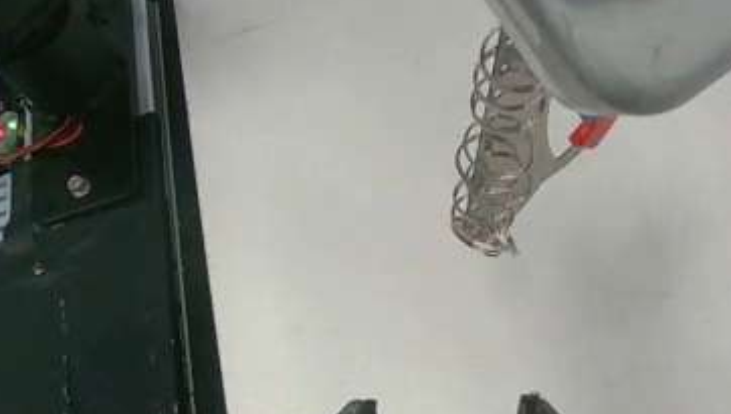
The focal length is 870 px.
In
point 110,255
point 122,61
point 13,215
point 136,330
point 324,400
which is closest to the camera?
point 324,400

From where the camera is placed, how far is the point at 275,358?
454 millimetres

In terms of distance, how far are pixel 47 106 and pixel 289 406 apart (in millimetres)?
265

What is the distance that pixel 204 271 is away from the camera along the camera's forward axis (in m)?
0.50

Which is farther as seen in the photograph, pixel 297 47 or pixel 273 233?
pixel 297 47

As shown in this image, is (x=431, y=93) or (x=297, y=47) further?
(x=297, y=47)

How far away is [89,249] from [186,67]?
0.451ft

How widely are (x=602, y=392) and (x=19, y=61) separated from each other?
388 mm

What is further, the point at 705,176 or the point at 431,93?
the point at 431,93

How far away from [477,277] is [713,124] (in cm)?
15.0

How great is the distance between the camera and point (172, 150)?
55.6 centimetres

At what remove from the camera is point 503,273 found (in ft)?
1.45

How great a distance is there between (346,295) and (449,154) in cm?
10.0

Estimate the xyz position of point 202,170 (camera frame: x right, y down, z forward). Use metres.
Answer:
(-0.096, -0.020, 0.540)

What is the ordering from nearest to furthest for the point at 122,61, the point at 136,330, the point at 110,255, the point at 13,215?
the point at 136,330, the point at 110,255, the point at 13,215, the point at 122,61

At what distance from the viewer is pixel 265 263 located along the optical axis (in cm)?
49.0

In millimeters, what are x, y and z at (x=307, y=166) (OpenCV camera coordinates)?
(-32, -22, 517)

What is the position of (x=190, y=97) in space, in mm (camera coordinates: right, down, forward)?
(-108, -67, 575)

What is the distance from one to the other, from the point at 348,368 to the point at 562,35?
0.37 m

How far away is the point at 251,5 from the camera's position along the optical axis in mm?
604

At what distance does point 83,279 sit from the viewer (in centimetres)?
52.0

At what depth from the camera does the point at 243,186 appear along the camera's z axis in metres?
0.52

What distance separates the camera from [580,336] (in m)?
0.41
